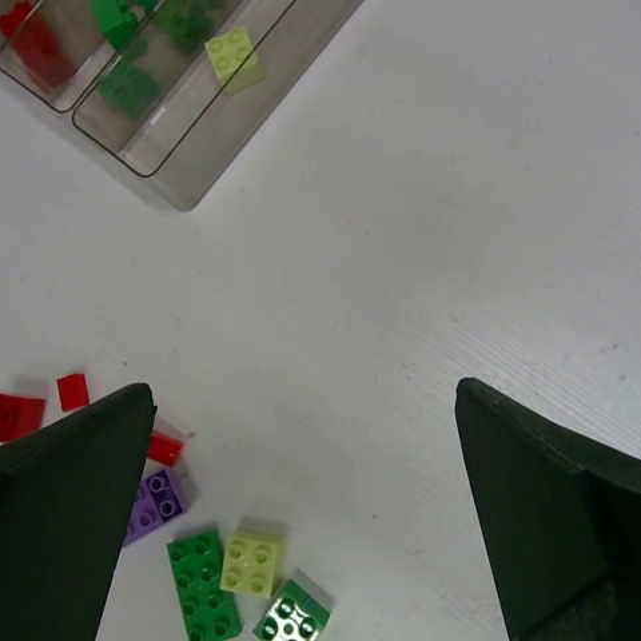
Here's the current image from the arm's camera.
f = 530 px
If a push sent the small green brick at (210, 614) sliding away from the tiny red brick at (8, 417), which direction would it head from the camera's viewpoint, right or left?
right

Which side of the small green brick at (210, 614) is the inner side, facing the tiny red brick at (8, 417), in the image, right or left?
left

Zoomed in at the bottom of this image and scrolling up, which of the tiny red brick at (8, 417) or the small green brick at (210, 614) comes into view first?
the small green brick

